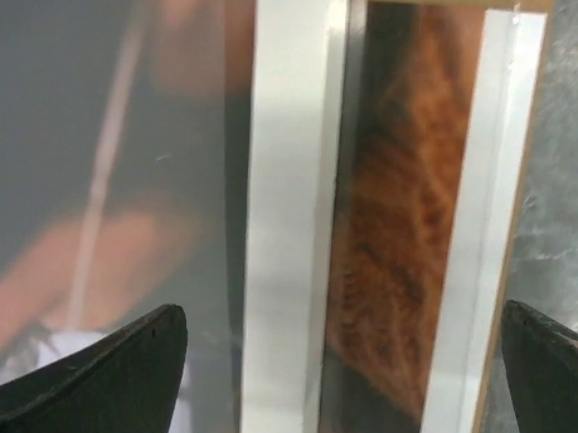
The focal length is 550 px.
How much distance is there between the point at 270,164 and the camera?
152 mm

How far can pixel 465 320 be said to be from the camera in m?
0.168

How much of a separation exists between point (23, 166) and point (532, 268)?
0.180 metres

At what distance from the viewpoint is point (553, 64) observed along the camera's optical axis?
0.497 feet

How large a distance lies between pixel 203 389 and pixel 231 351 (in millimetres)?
20

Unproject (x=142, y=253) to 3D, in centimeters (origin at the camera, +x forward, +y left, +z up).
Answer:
(19.7, 5.1, -1.3)

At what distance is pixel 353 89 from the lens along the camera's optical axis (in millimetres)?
164

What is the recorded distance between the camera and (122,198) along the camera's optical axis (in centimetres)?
19.7

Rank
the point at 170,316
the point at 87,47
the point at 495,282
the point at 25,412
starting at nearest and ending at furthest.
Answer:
the point at 25,412, the point at 170,316, the point at 495,282, the point at 87,47

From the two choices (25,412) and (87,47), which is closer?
(25,412)

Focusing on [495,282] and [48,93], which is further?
[48,93]

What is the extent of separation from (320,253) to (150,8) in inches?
3.86

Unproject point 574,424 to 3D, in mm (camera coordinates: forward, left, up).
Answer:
(93, -53, -38)

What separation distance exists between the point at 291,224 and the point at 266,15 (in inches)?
2.17

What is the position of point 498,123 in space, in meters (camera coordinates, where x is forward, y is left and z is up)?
(0.153, -0.060, 0.027)

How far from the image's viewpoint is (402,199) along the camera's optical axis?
0.540 ft

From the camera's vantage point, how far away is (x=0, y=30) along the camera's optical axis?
0.667ft

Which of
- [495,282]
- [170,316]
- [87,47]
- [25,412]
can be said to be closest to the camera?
[25,412]

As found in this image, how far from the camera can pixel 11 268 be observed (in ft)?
0.710

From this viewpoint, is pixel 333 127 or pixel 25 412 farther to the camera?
pixel 333 127

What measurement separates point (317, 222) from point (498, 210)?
55 millimetres

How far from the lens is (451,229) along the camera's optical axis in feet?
0.531

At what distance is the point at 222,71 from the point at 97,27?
47 mm
